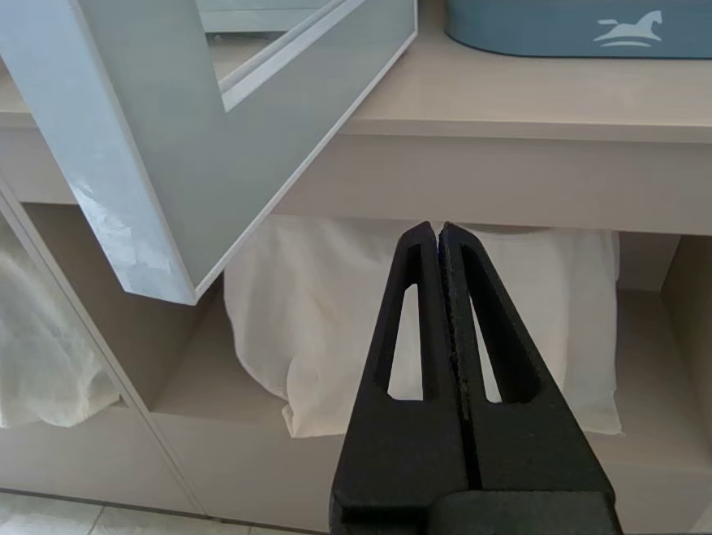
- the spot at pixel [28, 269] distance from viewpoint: 0.82 m
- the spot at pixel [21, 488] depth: 1.16 m
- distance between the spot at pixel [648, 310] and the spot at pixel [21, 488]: 1.30 m
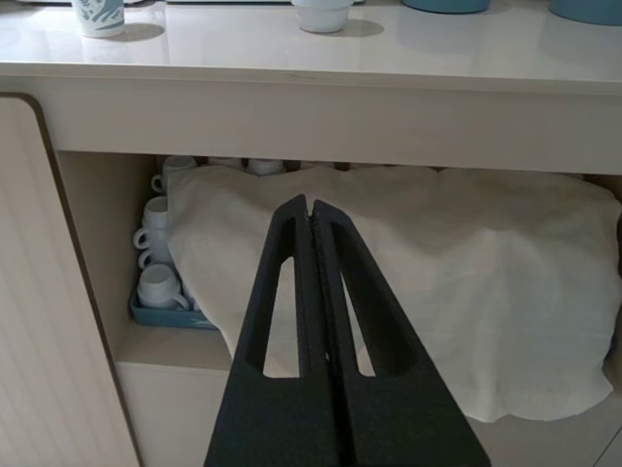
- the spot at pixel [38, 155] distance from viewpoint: 0.60 m
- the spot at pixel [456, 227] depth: 0.83 m
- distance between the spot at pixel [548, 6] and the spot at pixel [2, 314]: 0.91 m
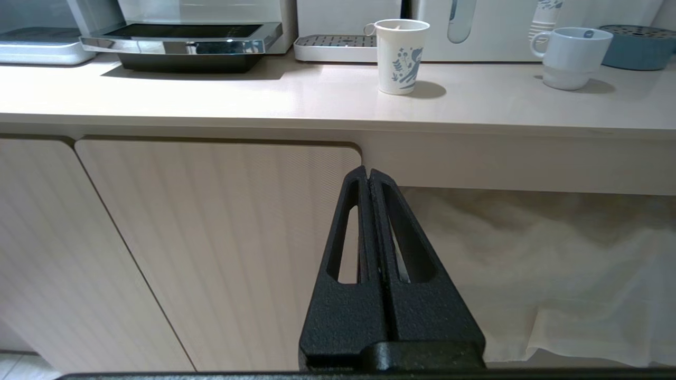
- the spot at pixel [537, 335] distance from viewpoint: 0.73 m
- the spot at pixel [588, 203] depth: 0.76 m
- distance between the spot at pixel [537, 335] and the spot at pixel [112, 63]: 1.01 m
